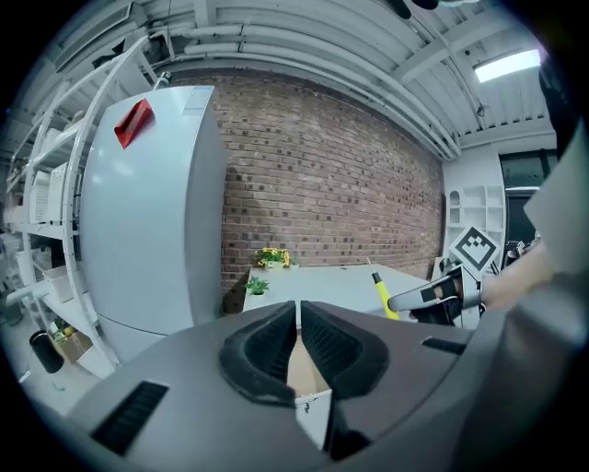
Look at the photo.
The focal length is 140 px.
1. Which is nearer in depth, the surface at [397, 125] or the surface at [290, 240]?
The surface at [290, 240].
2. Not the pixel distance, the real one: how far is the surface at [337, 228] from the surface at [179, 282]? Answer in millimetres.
1053 millimeters.
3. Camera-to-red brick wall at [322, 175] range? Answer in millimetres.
1026 millimeters.
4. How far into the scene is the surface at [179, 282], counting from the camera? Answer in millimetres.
307 millimeters.
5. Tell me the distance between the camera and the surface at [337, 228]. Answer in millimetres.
1102 millimeters.
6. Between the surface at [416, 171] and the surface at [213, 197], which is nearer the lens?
The surface at [213, 197].
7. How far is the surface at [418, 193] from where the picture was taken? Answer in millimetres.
1417 millimeters.
